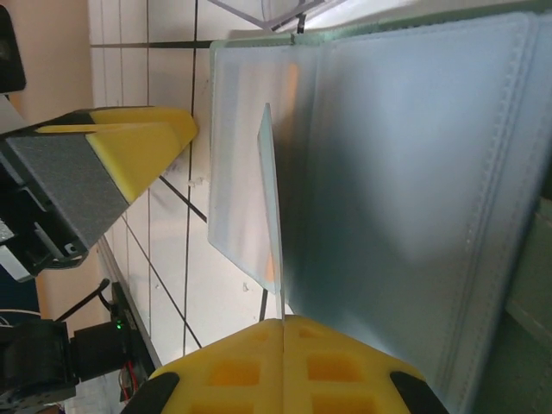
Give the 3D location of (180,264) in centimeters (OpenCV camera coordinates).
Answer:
(-7.4, 4.2, 26.4)

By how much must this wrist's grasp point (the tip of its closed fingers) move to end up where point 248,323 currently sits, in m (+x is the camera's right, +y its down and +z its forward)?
(-0.016, 0.026, 0.088)

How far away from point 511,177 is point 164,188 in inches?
9.79

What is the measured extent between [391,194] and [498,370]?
1.91 inches

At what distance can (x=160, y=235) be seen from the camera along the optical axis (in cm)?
30.1

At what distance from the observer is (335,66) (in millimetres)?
105

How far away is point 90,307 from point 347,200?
0.779m

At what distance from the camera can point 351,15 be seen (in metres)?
0.104

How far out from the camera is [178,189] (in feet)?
0.825

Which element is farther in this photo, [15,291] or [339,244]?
[15,291]

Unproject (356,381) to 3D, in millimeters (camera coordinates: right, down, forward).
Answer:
(16, 34, 67)

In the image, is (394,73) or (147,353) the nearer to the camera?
(394,73)

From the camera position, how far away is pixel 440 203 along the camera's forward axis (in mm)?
85

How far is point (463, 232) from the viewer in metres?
0.082

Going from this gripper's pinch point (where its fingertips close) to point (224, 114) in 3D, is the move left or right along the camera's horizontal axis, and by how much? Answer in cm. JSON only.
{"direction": "left", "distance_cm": 2.5}

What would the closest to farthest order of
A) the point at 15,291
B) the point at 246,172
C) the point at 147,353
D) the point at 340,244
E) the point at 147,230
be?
the point at 340,244 < the point at 246,172 < the point at 147,230 < the point at 147,353 < the point at 15,291

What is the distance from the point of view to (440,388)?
3.50 inches

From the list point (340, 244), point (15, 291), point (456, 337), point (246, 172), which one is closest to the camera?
point (456, 337)

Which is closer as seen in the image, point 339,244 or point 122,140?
point 339,244

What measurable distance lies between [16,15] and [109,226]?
1.736 ft

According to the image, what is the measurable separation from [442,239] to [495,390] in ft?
0.119

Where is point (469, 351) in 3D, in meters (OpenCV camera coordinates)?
(0.048, 0.035, 0.084)

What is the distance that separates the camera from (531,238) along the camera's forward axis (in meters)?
0.071

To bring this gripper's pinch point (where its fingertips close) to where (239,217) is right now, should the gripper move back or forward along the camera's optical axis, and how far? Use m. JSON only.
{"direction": "forward", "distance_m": 0.063}

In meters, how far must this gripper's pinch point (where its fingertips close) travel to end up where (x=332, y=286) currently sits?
0.030

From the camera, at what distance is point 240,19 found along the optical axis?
6.12 inches

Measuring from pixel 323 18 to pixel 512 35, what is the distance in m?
0.062
